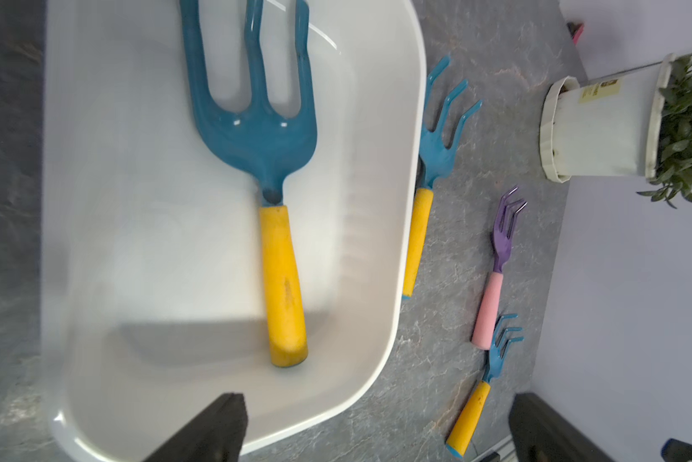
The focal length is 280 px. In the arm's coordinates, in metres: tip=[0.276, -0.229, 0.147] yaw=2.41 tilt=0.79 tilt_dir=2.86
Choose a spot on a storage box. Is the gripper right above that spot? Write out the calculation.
Storage box: pixel (162, 217)
Going straight down, the gripper lands at: (243, 306)
Offset right in the picture ≈ -0.039 m
Offset up in the picture ≈ 0.057 m
Picture right, in the arm's axes = (cos(yaw), sin(yaw)) = (cos(2.41), sin(2.41)) = (-0.744, 0.668)
Picture up, in the arm's axes = (-sin(yaw), cos(yaw)) = (-0.668, -0.744)
Move = offset right * picture right + offset up * picture up = -0.039 * (-0.744, 0.668) + 0.057 * (-0.668, -0.744) = (-0.009, -0.068) m
Goal = tip + move = (0.276, -0.229) + (-0.009, -0.068) = (0.267, -0.297) m
Length of the move = sqrt((-0.009)^2 + (-0.068)^2) = 0.069 m
Lined up (within 0.02 m)? 0.069 >= 0.02, so no
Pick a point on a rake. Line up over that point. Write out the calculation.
Rake: pixel (281, 261)
Going straight down, the gripper lands at: (243, 306)
Offset right in the picture ≈ 0.017 m
Offset up in the picture ≈ 0.030 m
Picture right, in the arm's axes = (cos(yaw), sin(yaw)) = (cos(2.41), sin(2.41)) = (-0.744, 0.668)
Picture up, in the arm's axes = (-sin(yaw), cos(yaw)) = (-0.668, -0.744)
Move = offset right * picture right + offset up * picture up = 0.017 * (-0.744, 0.668) + 0.030 * (-0.668, -0.744) = (-0.033, -0.011) m
Goal = tip + move = (0.276, -0.229) + (-0.033, -0.011) = (0.243, -0.240) m
Length of the move = sqrt((-0.033)^2 + (-0.011)^2) = 0.035 m
Lined up to begin with (within 0.02 m)? 0.035 >= 0.02, so no
